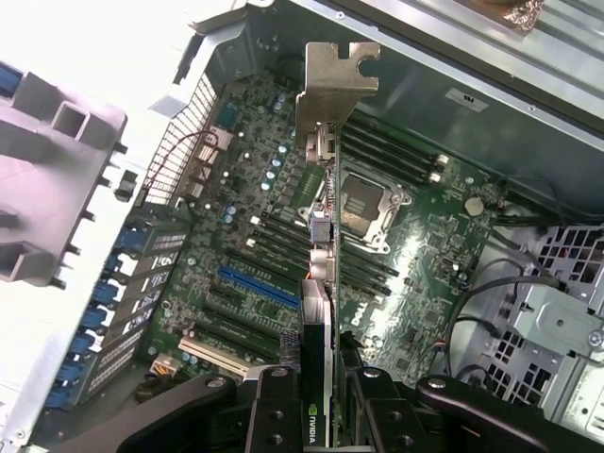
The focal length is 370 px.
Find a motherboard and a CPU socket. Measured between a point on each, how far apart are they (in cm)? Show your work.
Motherboard: pixel (420, 209), depth: about 38.5 cm
CPU socket: pixel (372, 198), depth: about 38.1 cm
Difference across the image: about 5.2 cm
Depth difference = 38.5 - 38.1 = 0.4 cm
Distance = sqrt(difference across the image^2 + depth difference^2) = sqrt(5.2^2 + 0.4^2) = 5.2 cm
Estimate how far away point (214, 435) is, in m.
0.10
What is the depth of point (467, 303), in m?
0.40
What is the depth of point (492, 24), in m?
0.41
